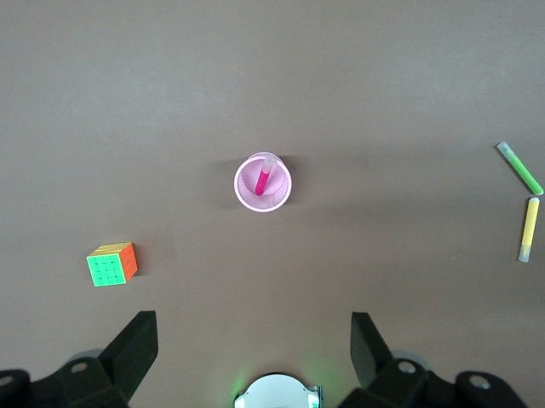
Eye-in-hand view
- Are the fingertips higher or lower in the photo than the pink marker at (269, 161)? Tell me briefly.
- In the photo, the fingertips appear lower than the pink marker at (269, 161).
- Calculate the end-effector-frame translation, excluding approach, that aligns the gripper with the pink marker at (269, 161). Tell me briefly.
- About 1 millimetre right and 103 millimetres up.
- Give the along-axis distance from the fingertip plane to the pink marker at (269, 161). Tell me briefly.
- About 351 millimetres, forward only.
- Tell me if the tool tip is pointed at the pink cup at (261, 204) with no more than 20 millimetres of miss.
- No
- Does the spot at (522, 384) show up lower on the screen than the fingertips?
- Yes.
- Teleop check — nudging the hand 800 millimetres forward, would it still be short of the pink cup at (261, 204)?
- No
